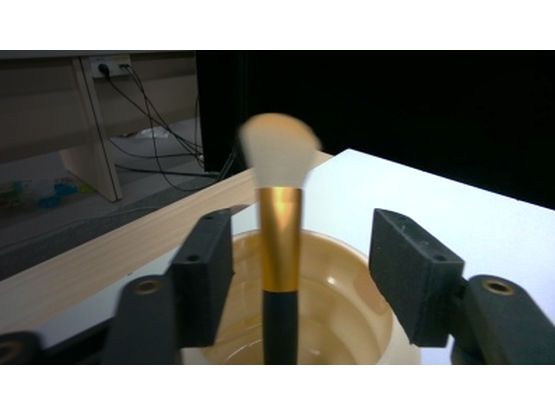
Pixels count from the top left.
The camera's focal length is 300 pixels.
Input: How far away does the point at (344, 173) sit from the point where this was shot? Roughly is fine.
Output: 45 centimetres
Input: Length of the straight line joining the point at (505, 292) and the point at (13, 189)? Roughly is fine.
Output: 193 centimetres
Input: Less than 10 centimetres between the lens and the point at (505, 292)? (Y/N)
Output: Y
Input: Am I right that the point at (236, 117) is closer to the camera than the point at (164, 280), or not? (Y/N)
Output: N
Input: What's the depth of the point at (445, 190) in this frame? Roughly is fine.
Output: 42 centimetres
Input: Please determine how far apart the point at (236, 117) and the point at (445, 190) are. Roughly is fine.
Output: 112 centimetres
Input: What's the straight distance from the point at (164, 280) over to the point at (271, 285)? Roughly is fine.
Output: 5 centimetres
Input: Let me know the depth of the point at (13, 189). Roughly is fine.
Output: 146 centimetres
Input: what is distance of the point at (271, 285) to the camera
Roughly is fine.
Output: 11 centimetres
